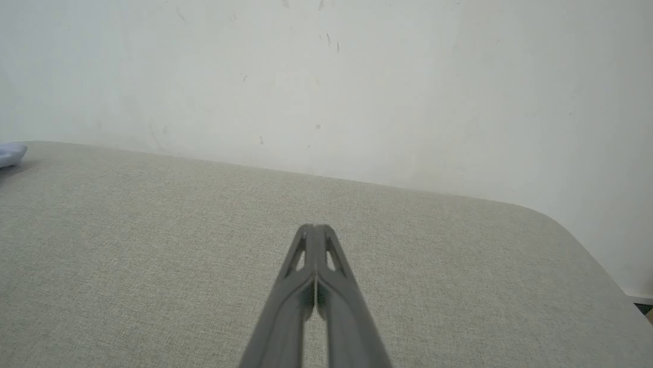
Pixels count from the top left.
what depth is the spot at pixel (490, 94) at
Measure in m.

The range from the camera to the spot at pixel (490, 94) is 0.553 metres.

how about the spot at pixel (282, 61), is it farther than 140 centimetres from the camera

no

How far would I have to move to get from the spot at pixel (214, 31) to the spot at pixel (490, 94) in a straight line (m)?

The 3D distance between the spot at pixel (214, 31) and the spot at pixel (490, 94) comes to 0.523 metres.

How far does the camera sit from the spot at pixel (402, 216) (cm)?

In this image, the depth of the spot at pixel (402, 216) is roughly 40.9 centimetres.

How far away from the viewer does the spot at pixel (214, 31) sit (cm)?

Seen from the camera, the spot at pixel (214, 31) lies at a depth of 57.3 centimetres.

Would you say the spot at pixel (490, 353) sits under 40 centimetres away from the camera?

yes

